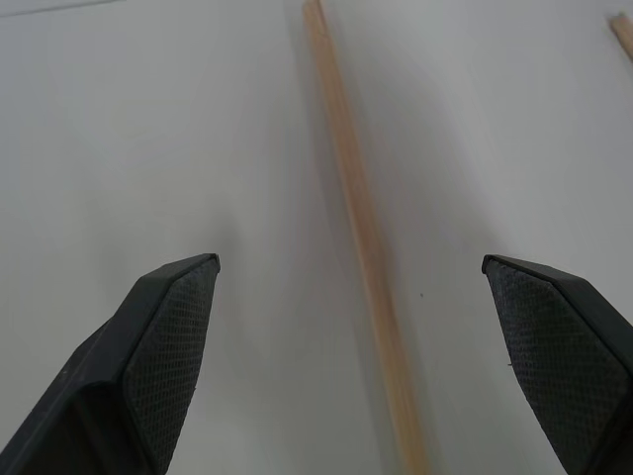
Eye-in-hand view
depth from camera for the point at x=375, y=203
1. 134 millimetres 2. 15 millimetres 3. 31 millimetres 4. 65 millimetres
1
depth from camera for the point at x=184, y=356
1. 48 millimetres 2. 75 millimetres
2
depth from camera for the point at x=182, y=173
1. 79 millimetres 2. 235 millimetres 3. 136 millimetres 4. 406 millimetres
3
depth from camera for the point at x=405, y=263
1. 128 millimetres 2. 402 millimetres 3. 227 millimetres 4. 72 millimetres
1
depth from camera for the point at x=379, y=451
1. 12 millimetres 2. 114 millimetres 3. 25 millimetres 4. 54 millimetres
2
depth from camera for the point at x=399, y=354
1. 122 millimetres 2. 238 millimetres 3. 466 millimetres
1
